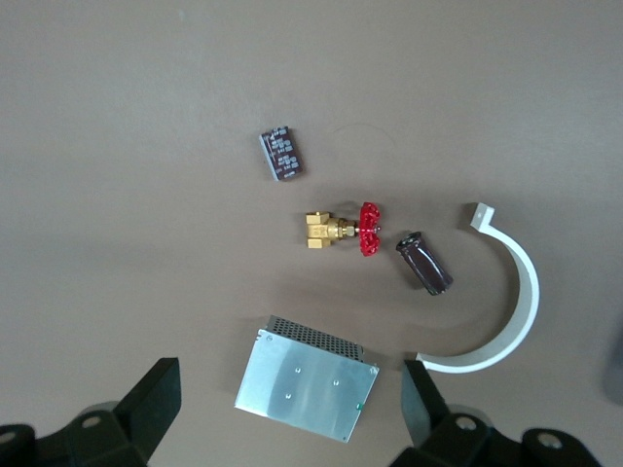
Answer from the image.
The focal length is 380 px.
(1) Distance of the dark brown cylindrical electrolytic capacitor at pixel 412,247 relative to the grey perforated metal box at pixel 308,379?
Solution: That's roughly 0.173 meters.
